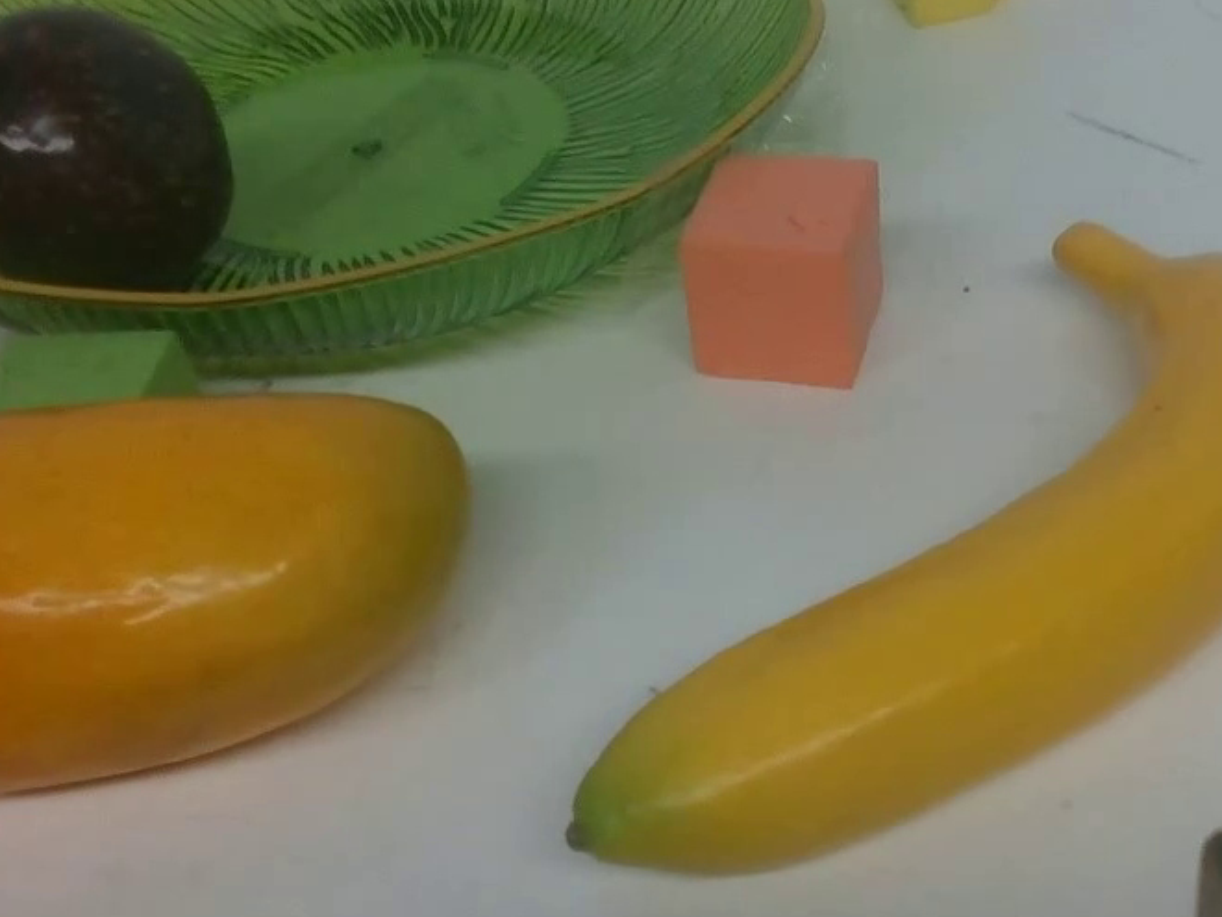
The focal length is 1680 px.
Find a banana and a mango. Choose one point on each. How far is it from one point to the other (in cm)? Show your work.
Banana: at (1008, 627), depth: about 26.2 cm
Mango: at (84, 590), depth: about 25.9 cm
Gap in the image plane: about 14.2 cm
Depth gap = 26.2 - 25.9 = 0.3 cm
Straight-line distance = sqrt(gap in the image plane^2 + depth gap^2) = sqrt(14.2^2 + 0.3^2) = 14.2 cm
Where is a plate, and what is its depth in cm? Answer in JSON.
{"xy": [674, 34], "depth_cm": 45.4}
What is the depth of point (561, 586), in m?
0.318
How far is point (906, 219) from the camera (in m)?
0.402
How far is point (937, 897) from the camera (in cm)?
26.0
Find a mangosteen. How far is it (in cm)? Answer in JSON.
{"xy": [76, 147], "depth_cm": 35.6}
